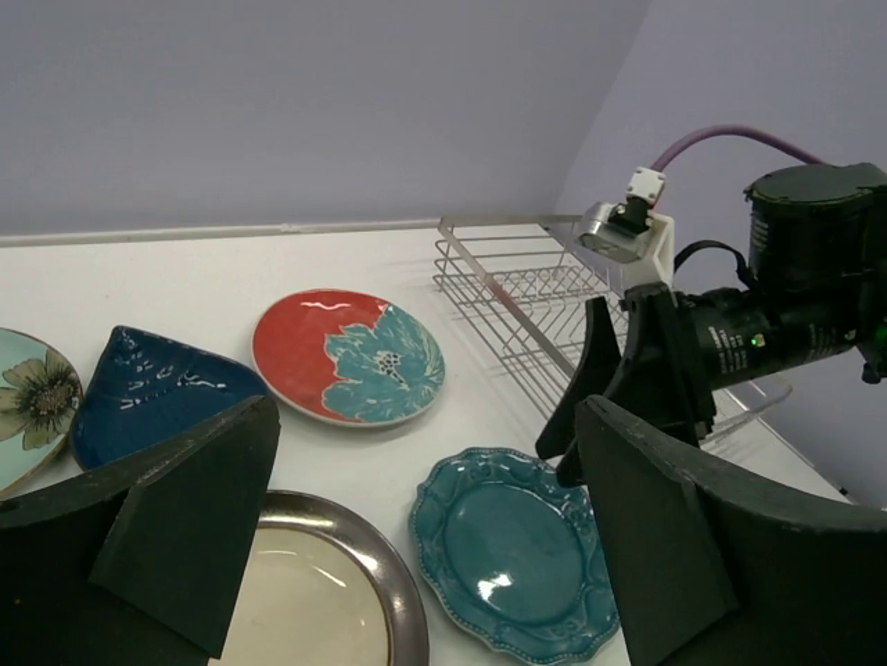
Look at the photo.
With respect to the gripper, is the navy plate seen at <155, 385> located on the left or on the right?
Left for the navy plate seen at <155, 385>.

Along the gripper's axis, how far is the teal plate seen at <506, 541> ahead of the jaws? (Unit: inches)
3 inches or so.

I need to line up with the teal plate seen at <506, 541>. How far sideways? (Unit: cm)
Around 6 centimetres to the right.

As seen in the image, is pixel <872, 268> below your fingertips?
No.

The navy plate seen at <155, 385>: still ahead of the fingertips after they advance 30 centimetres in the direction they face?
no

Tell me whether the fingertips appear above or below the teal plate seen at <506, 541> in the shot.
The fingertips appear above the teal plate seen at <506, 541> in the shot.

